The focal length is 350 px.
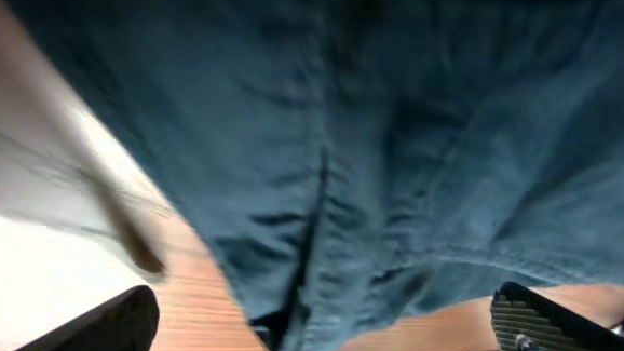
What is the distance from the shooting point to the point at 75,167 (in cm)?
6.7

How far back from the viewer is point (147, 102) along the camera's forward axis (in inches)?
2.50

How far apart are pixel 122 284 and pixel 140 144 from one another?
5.4 centimetres

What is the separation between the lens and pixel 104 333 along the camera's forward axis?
2.92 inches

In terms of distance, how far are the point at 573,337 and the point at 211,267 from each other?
89mm

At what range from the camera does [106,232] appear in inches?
3.28

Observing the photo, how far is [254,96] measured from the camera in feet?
0.22

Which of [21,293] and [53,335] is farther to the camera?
[21,293]

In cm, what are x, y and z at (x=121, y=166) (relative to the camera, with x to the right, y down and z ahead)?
(-3.7, -0.2, 7.0)

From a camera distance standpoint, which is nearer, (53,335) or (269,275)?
(53,335)

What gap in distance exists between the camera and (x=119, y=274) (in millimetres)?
98

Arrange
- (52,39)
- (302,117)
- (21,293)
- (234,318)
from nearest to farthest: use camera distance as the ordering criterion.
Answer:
1. (52,39)
2. (302,117)
3. (21,293)
4. (234,318)

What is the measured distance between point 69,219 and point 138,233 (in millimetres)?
14

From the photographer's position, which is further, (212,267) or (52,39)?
(212,267)

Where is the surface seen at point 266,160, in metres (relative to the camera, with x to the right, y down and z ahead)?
(-0.010, -0.003, 0.079)

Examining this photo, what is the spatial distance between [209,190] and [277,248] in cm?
3.1

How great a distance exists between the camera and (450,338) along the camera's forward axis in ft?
0.81

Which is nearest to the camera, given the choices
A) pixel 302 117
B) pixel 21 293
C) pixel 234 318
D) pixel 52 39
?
pixel 52 39

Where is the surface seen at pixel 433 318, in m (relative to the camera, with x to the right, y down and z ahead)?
(0.072, 0.085, 0.204)

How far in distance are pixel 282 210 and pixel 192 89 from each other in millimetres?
39

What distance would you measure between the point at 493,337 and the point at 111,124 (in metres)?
0.31

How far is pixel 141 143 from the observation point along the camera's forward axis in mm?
68

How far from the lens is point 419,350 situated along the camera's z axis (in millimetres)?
251
